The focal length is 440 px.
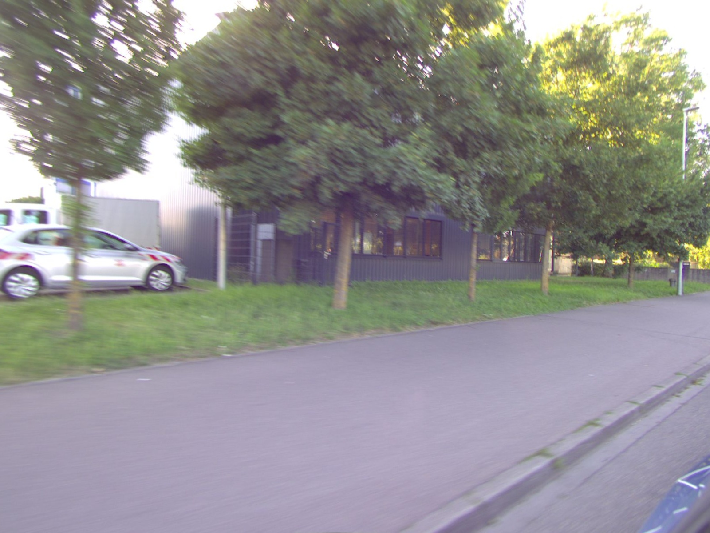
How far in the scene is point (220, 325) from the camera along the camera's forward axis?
22.2ft

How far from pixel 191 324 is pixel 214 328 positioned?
13.1 inches

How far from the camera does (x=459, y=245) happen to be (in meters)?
20.7

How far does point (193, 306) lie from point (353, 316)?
2.88 meters

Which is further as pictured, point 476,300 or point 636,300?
point 636,300

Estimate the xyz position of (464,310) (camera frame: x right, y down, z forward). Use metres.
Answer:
(2.51, 0.97, 10.25)

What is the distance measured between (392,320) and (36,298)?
20.2ft

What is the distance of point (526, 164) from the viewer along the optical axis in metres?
11.2

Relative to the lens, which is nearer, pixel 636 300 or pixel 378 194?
pixel 378 194

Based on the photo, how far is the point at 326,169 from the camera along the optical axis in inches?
238

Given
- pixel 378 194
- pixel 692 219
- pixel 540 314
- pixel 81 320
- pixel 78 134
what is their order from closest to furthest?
pixel 78 134 → pixel 81 320 → pixel 378 194 → pixel 540 314 → pixel 692 219

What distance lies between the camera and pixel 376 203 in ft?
21.7

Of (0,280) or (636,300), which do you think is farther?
(636,300)

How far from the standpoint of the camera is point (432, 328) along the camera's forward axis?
27.6 feet

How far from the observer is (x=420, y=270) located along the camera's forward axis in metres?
18.8

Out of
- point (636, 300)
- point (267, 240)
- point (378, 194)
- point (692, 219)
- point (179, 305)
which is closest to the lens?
point (378, 194)

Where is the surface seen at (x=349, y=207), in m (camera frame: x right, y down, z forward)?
(-0.13, -1.12, 8.74)

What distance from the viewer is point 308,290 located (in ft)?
32.9

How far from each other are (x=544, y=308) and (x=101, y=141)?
1090 centimetres

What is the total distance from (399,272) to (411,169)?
1167 centimetres

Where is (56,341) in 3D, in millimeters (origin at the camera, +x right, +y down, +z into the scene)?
(-3563, 857, 5123)

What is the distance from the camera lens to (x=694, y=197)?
19.3 meters

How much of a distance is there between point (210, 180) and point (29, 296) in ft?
11.6
